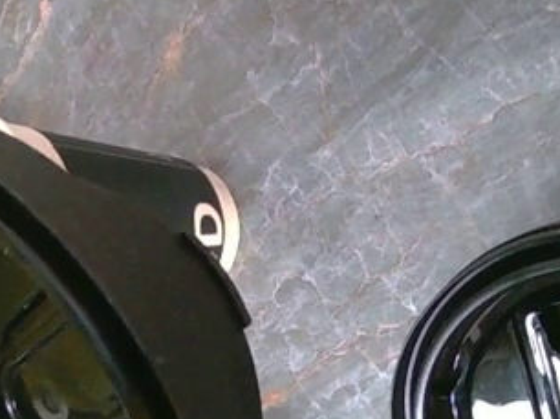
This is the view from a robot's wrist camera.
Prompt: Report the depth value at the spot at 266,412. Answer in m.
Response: The spot at 266,412 sits about 0.310m away.

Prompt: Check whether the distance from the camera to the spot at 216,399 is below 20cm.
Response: Yes

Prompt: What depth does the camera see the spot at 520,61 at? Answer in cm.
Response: The camera is 24.5cm from the spot at 520,61.

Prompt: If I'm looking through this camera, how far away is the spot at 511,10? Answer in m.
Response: I'd say 0.247m.

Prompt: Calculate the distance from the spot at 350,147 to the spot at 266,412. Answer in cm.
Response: Best guess: 12.1cm.

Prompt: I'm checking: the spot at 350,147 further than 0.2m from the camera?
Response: Yes

